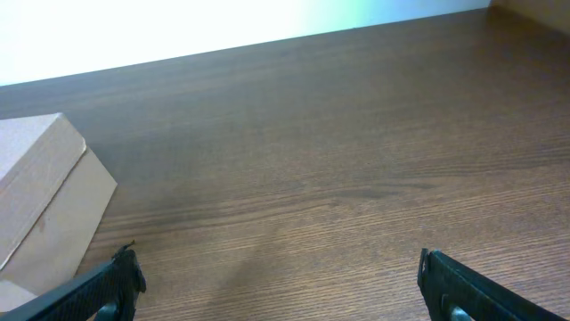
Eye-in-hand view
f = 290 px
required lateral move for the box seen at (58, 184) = left
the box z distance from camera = 9.6 inches
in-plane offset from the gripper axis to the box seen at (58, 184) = left 7.5 inches, down 1.9 inches
